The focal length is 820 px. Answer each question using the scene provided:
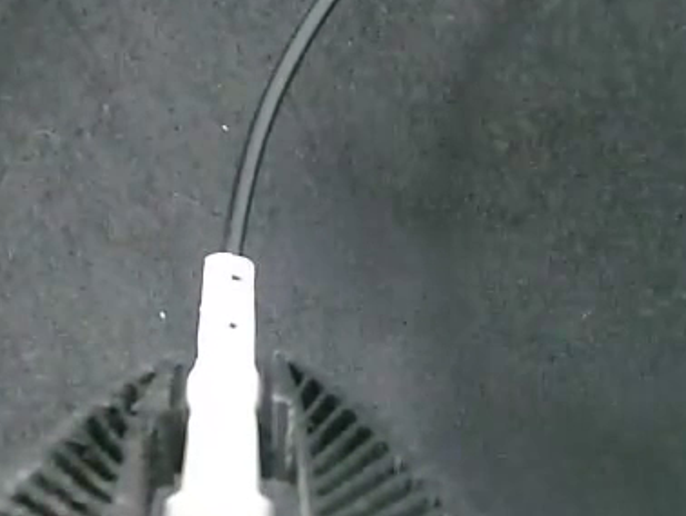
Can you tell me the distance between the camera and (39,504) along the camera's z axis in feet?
0.299

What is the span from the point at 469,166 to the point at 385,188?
1.8cm

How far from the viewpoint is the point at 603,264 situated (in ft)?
0.587

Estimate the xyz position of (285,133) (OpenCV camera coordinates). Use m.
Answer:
(-0.012, -0.026, 0.174)

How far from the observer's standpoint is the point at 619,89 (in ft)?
0.585

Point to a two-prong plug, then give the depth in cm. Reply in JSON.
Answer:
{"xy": [225, 313], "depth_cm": 12.9}

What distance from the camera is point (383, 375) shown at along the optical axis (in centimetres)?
17.7

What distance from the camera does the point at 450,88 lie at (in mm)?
176

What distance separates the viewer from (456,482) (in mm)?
178

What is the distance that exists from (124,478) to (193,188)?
8.5 centimetres

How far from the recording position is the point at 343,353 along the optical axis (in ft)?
0.577

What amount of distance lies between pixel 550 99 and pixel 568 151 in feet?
0.038

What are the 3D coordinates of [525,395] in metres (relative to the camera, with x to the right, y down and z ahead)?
(0.038, 0.029, 0.179)

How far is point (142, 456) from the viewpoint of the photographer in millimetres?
104
